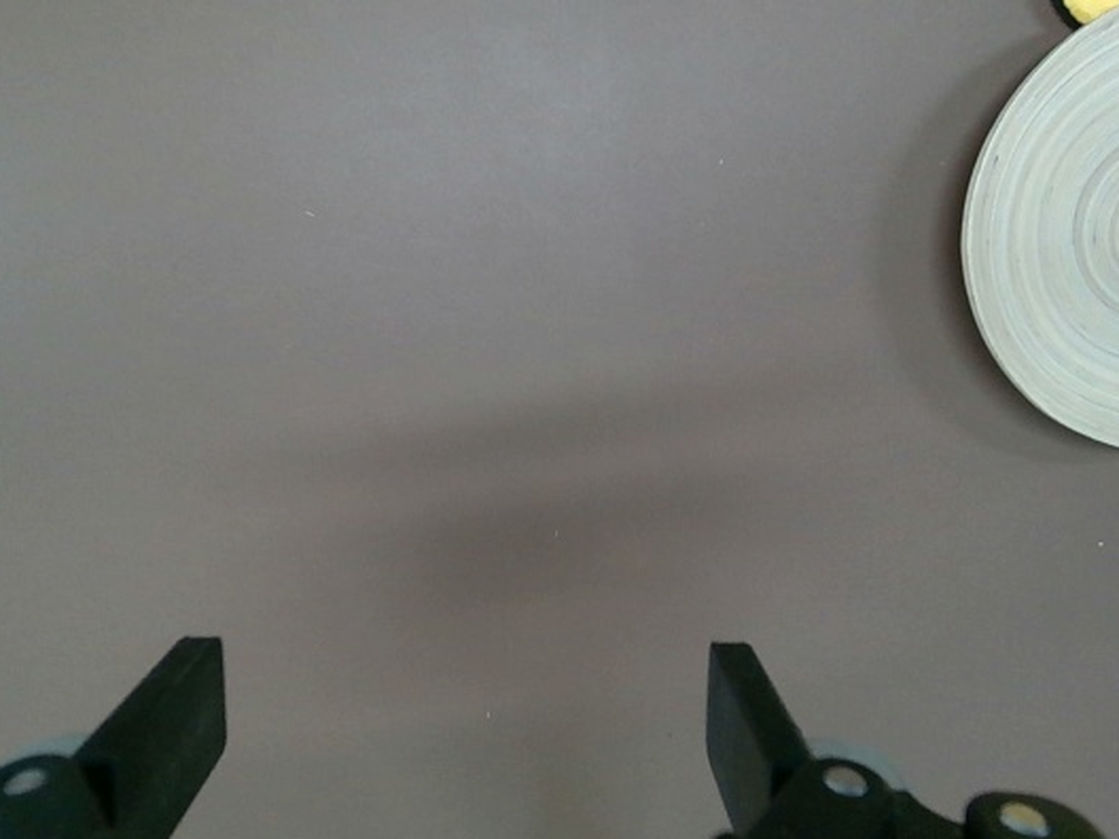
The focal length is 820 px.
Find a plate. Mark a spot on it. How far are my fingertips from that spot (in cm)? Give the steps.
Where the fingertips would meet: pixel (470, 658), depth ≈ 16.4 cm
Plate: pixel (1077, 221), depth ≈ 52.6 cm
Forward = object depth - fingertip depth = 52.6 - 16.4 = 36.2 cm
Right of the fingertips ≈ 36.9 cm
Down from the fingertips ≈ -14.4 cm
Straight-line distance = sqrt(forward^2 + right^2 + down^2) = sqrt(36.2^2 + 36.9^2 + (-14.4)^2) = 53.7 cm
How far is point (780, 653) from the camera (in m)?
0.590
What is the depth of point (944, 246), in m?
0.547
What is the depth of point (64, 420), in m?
0.578
